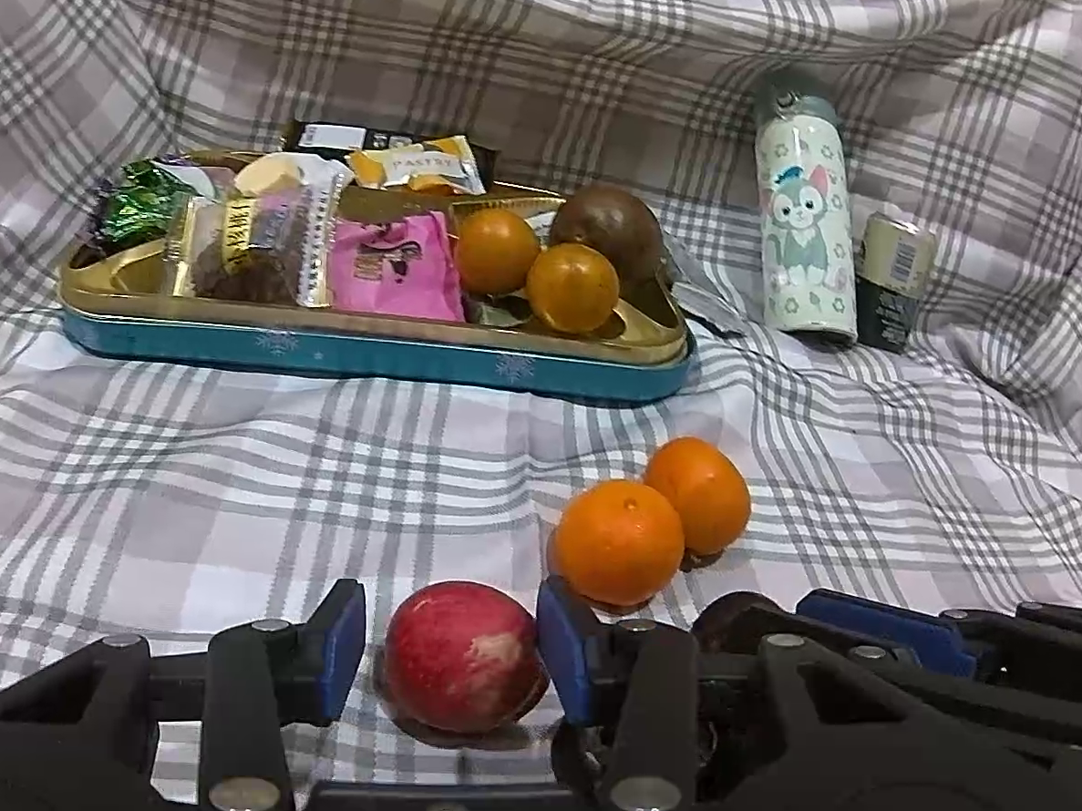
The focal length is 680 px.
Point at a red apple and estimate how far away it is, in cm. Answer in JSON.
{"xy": [464, 667], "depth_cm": 14.7}
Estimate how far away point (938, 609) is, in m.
0.224
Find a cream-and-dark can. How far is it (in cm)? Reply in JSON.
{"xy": [899, 251], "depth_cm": 37.7}
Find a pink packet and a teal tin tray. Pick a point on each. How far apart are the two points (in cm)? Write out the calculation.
Pink packet: pixel (397, 268), depth ≈ 29.5 cm
Teal tin tray: pixel (635, 358), depth ≈ 28.7 cm
Gap across the image ≈ 11.1 cm
Depth gap = 29.5 − 28.7 = 0.8 cm
Straight-line distance = √(gap across the image² + depth gap²) = √(11.1² + 0.8²) = 11.1 cm
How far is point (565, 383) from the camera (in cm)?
29.1
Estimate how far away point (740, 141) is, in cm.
43.2
